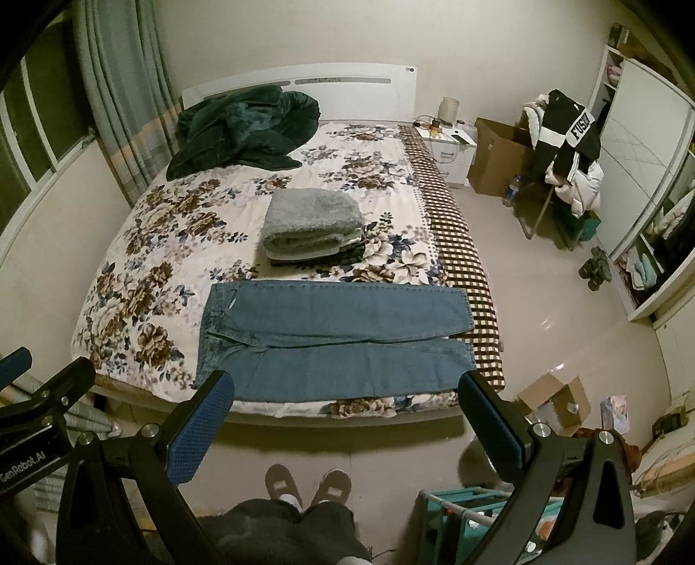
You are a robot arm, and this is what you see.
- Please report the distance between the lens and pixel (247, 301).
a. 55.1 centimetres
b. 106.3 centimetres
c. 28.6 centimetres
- b.
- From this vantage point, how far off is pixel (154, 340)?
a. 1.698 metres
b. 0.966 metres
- b.
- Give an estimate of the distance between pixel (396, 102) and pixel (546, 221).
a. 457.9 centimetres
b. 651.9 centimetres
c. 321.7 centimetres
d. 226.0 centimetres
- d.
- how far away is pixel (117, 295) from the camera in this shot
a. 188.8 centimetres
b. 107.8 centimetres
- b.
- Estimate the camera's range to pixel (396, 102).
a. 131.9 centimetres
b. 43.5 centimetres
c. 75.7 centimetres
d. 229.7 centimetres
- d.
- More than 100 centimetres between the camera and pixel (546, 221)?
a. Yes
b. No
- a.
